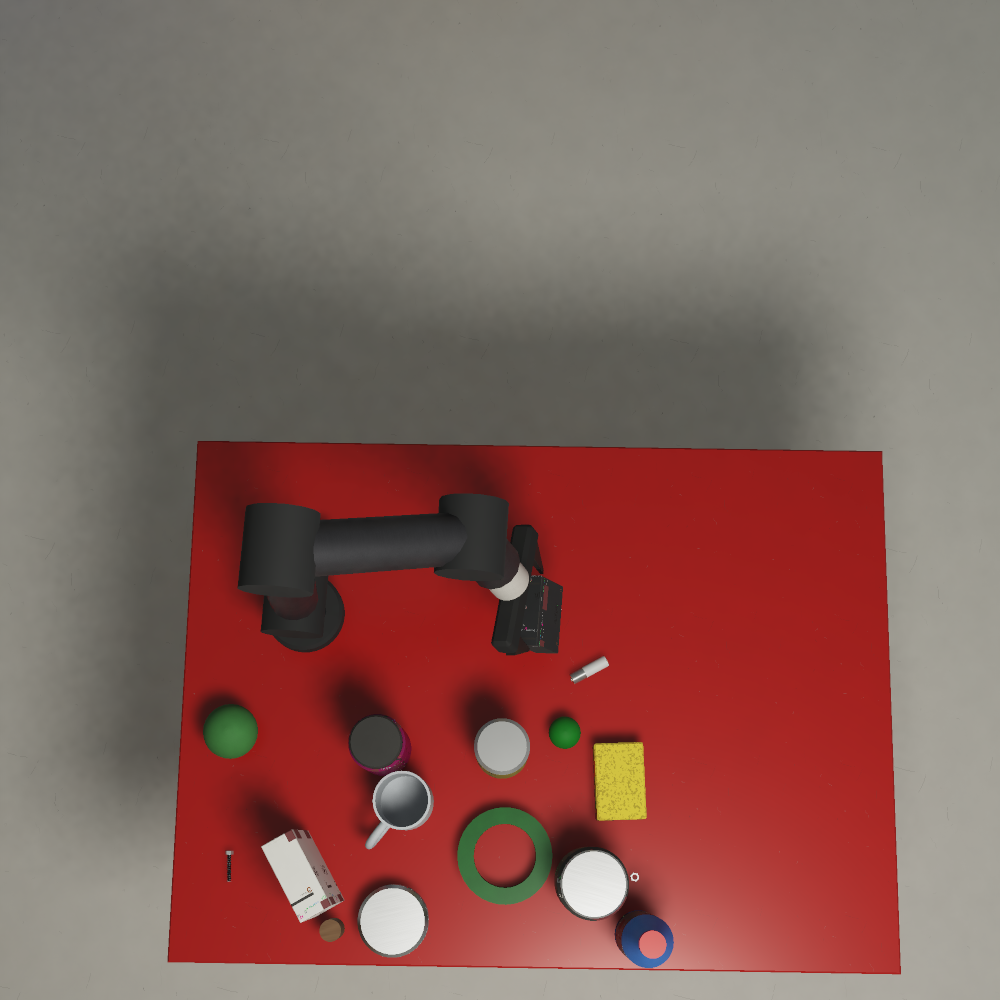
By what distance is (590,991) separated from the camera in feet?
8.685

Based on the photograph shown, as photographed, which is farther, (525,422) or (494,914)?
(525,422)

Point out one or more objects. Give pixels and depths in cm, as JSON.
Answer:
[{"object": "mug", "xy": [400, 804], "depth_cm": 196.3}, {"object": "can", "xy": [393, 920], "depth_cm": 190.4}]

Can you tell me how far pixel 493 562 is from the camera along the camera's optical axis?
1662 millimetres

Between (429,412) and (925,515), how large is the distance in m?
0.902

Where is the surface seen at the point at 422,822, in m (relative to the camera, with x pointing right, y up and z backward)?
(-0.093, -0.388, -1.912)

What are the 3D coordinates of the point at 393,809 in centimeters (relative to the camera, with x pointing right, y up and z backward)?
(-13.2, -38.2, -196.2)

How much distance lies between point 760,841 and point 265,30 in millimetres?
1853

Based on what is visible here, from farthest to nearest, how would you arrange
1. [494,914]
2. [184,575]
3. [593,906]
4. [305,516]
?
[184,575] → [494,914] → [593,906] → [305,516]

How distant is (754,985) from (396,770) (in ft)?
3.363

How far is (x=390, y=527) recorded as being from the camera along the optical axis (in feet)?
5.288

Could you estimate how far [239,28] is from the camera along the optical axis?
3017 mm

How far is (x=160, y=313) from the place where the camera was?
2897 millimetres

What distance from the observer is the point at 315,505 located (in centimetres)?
204.7

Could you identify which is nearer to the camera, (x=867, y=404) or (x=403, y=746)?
(x=403, y=746)

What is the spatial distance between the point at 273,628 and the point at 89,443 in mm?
1119

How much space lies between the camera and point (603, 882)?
1824 millimetres

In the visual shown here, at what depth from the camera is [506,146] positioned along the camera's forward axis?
2.966 meters
